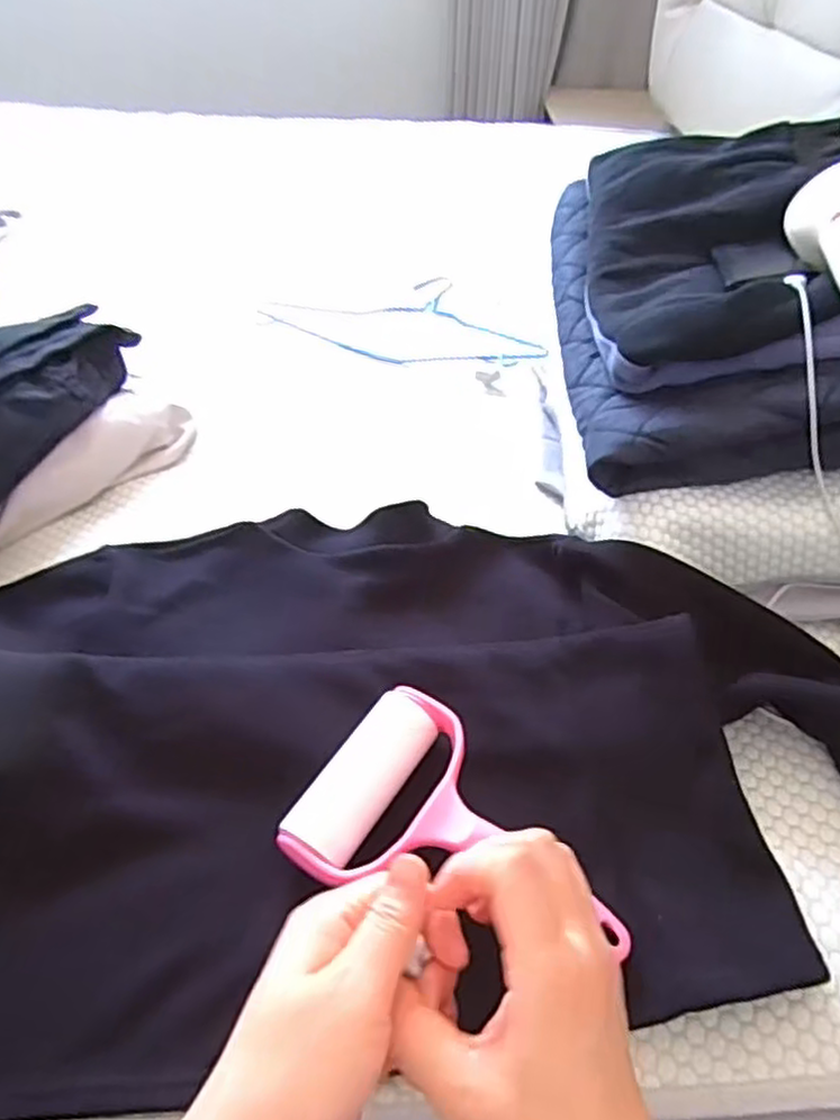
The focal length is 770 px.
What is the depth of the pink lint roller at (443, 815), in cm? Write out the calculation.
Endpoints: (349, 734), (626, 959)
True size ≈ 19.6 cm
Size in pixels = √((626 − 349)² + (959 − 734)²) = 357 px
Depth = focal length × true size / size in pixels = 770 × 19.6 / 357 = 42.3 cm
